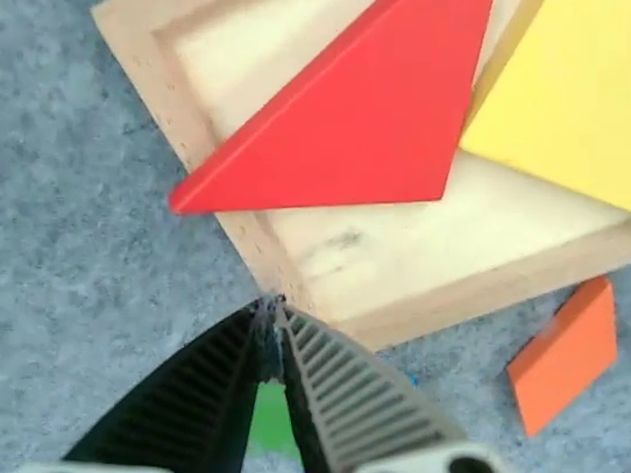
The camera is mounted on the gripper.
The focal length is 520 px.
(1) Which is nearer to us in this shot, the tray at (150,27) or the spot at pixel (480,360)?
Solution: The tray at (150,27).
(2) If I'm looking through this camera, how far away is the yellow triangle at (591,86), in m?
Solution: 0.123 meters.
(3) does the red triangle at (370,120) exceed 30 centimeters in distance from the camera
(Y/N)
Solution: N.
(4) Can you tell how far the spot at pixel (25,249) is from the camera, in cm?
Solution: 14.6 centimeters.
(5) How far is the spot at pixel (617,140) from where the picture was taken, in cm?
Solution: 13.1 centimeters.
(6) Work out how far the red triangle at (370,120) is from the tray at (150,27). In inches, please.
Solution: 2.0 inches.
